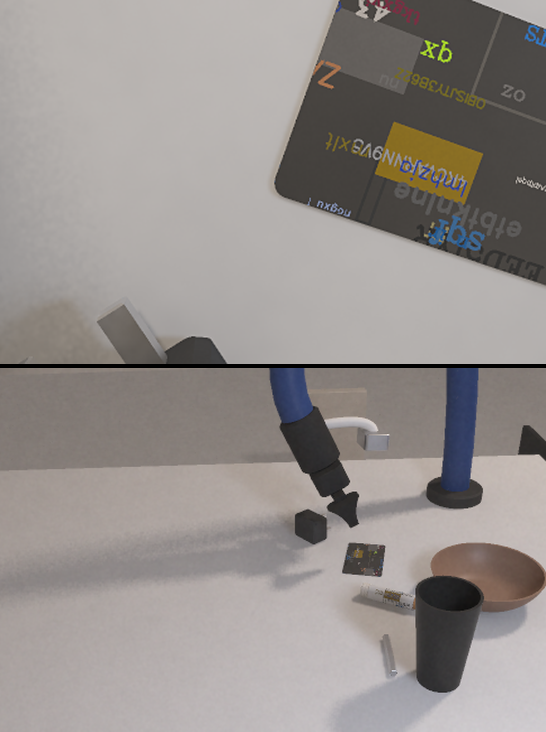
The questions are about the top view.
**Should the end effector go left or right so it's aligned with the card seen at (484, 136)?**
From what I can see, right.

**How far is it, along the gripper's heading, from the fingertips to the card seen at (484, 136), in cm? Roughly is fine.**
6 cm.

